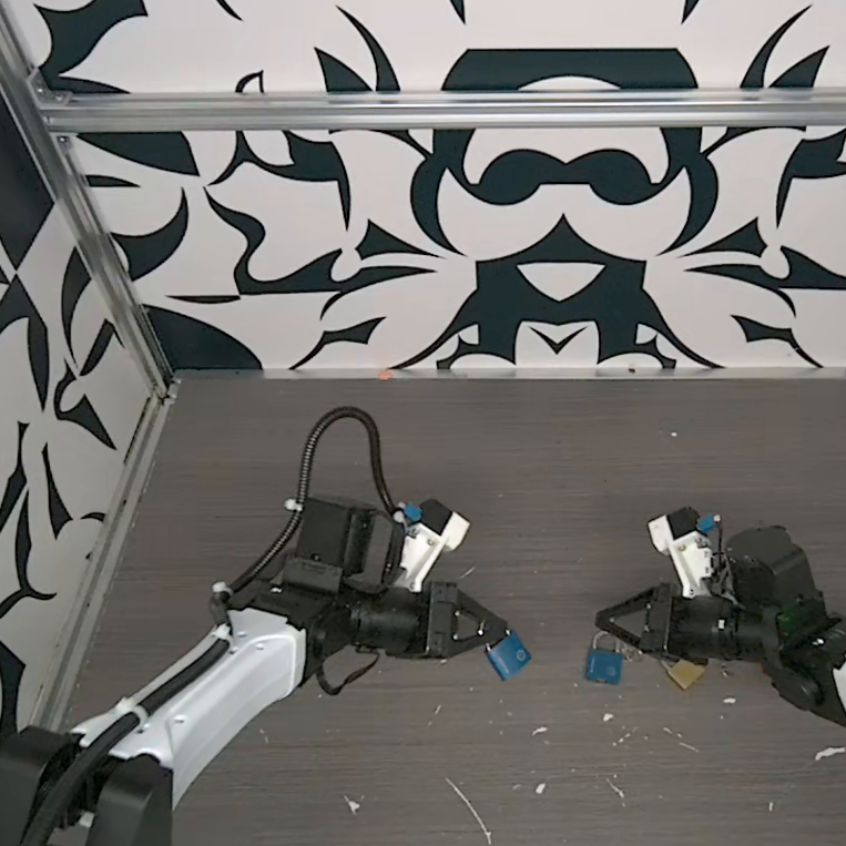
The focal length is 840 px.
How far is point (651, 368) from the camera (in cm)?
128.7
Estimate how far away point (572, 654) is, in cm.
95.7
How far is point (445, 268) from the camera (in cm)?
114.8
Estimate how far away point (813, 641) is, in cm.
68.9
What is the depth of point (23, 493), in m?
0.963
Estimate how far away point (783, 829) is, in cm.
85.0
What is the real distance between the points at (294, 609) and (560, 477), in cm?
54.6
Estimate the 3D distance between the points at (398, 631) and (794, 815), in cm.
45.2
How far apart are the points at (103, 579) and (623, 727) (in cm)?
68.1
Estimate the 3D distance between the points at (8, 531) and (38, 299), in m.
0.270
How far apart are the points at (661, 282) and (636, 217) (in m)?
0.111
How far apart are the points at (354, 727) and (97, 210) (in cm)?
71.8
